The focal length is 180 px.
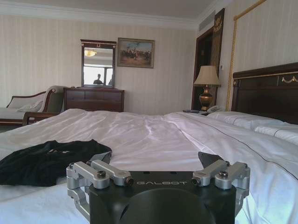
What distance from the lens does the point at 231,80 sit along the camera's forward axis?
253.2cm

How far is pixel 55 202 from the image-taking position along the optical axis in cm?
46.5

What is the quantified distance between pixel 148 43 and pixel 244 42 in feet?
6.719

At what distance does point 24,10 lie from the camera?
3.494 m

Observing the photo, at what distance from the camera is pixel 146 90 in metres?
3.963

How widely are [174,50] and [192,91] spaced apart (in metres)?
0.958

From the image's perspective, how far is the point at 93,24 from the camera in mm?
3670

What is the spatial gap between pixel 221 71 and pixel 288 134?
189.2cm

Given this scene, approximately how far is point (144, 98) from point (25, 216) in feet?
11.859

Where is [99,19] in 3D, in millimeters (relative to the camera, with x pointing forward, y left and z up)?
(3672, 952, 1910)

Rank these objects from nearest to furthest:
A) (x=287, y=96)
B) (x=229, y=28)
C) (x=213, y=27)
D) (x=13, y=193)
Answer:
(x=13, y=193)
(x=287, y=96)
(x=229, y=28)
(x=213, y=27)

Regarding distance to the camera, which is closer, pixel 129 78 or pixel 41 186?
pixel 41 186

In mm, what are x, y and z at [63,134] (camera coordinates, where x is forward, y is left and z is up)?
(1048, 483, -118)

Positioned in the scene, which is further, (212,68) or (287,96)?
(212,68)

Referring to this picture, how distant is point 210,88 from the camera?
2924 millimetres

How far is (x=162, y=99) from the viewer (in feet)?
13.219

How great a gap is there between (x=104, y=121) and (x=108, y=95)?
2055 mm

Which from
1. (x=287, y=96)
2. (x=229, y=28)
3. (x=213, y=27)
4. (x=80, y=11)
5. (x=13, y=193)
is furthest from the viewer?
(x=80, y=11)

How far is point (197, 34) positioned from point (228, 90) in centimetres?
191.2

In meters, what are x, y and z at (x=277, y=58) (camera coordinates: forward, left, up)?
(1.745, -1.268, 0.540)

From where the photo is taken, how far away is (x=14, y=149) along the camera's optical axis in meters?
0.751

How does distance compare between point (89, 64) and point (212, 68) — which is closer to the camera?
point (212, 68)

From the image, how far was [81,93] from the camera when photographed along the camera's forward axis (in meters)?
3.383
